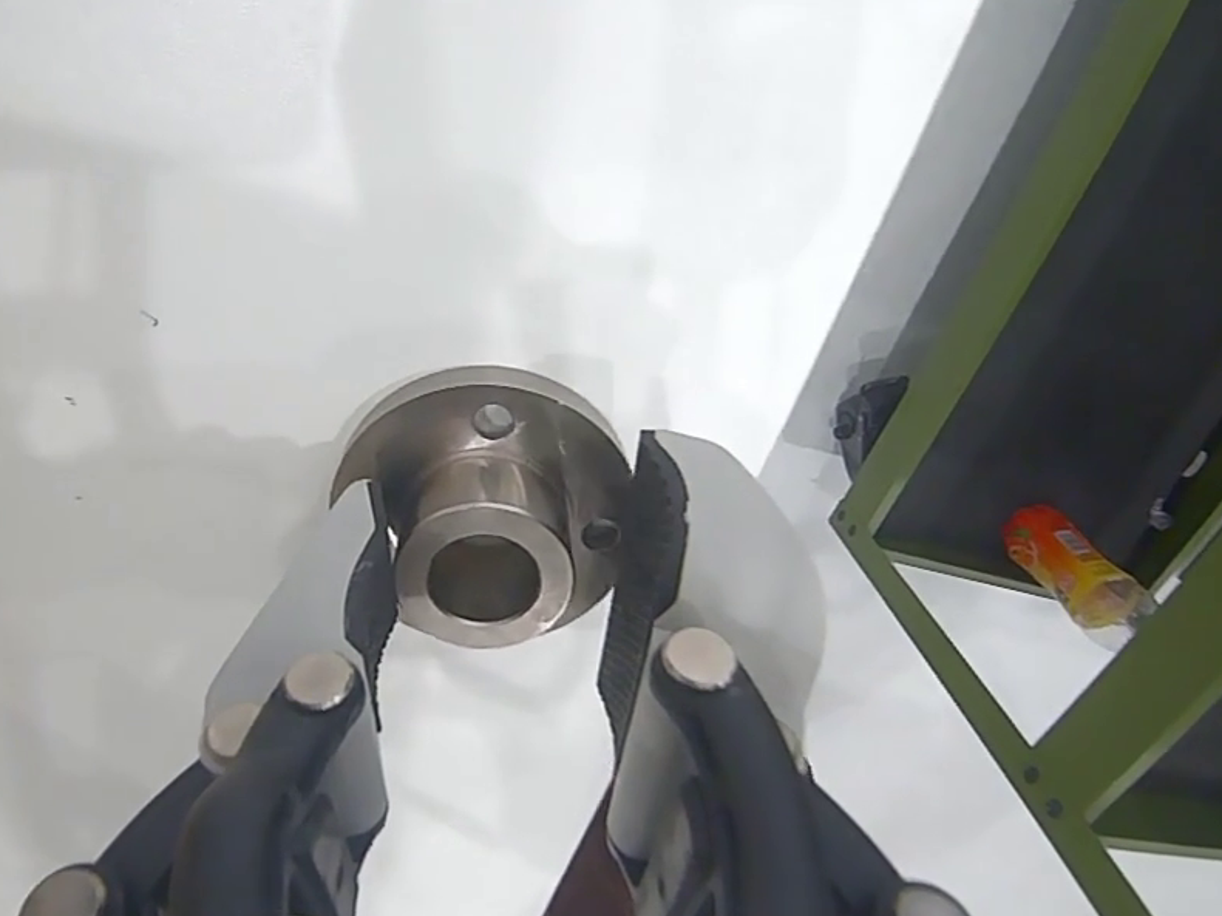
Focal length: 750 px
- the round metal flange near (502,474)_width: 38 mm
